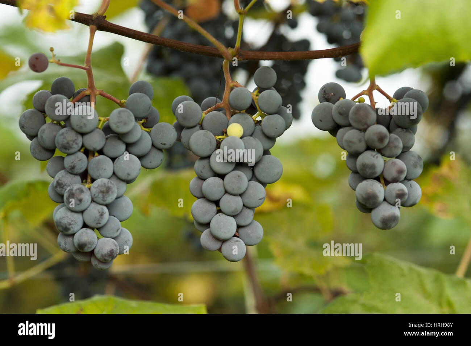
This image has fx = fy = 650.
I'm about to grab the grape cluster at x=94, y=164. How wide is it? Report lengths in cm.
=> ~6.9 centimetres.
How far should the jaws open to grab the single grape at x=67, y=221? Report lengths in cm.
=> ~1.6 centimetres.
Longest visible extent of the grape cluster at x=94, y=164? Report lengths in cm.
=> ~9.9 centimetres.
